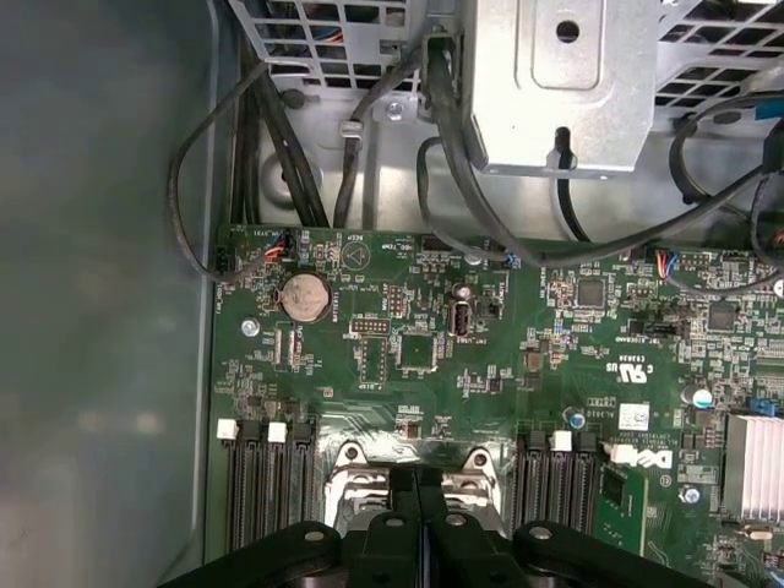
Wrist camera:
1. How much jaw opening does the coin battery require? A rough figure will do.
2 cm
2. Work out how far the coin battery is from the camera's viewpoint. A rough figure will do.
20 cm
